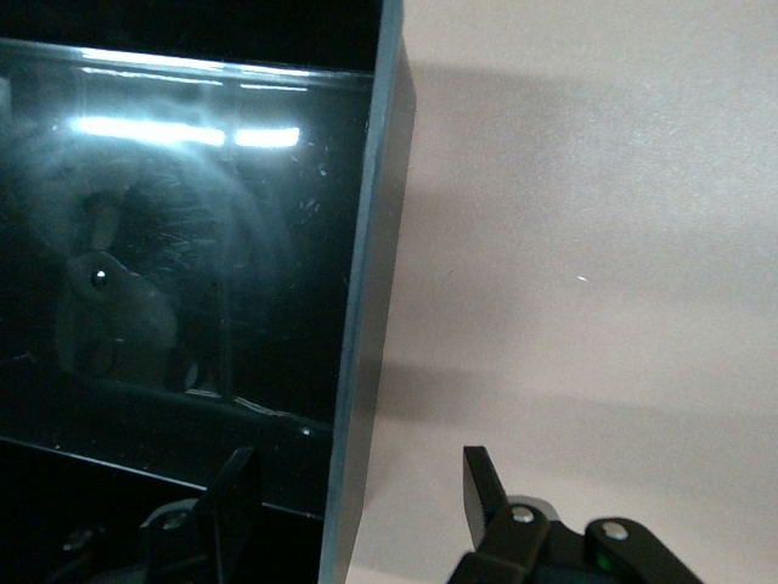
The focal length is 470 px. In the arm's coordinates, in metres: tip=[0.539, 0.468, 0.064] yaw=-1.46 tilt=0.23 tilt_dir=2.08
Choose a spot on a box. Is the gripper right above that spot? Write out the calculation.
Box: at (203, 155)
Spot straight below the gripper: (361, 465)
Gap right in the image ≈ -0.087 m
Gap up in the image ≈ 0.111 m
Image right, in the arm's axes = (cos(yaw), sin(yaw)) = (cos(-1.46), sin(-1.46)) = (0.111, -0.994)
Image up, in the arm's axes = (-sin(yaw), cos(yaw)) = (0.994, 0.111)
Move = gap right * image right + gap up * image up = -0.087 * (0.111, -0.994) + 0.111 * (0.994, 0.111) = (0.101, 0.099) m
Goal = tip + move = (0.539, 0.468) + (0.101, 0.099) = (0.640, 0.567) m
Distance to move = sqrt(0.101^2 + 0.099^2) = 0.141 m
Lined up (within 0.02 m)? 0.141 >= 0.02, so no
